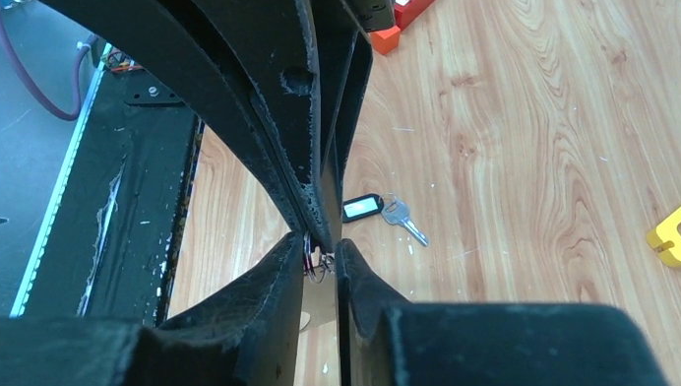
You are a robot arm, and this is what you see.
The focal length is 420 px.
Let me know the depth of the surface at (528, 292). About 36.3 centimeters.
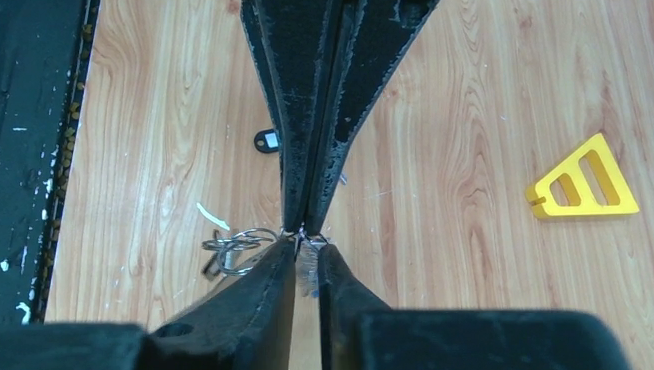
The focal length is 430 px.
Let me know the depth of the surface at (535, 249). About 43.2 centimeters.
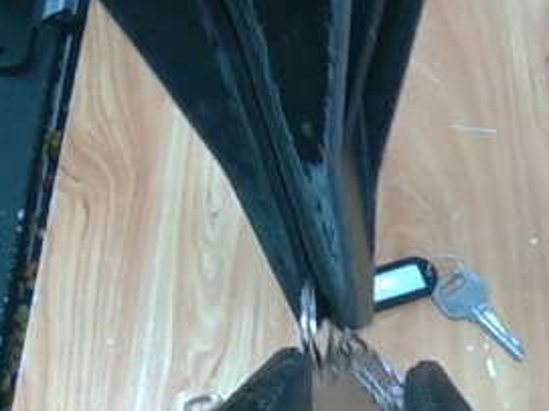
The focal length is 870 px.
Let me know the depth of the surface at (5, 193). About 45.0 centimeters.
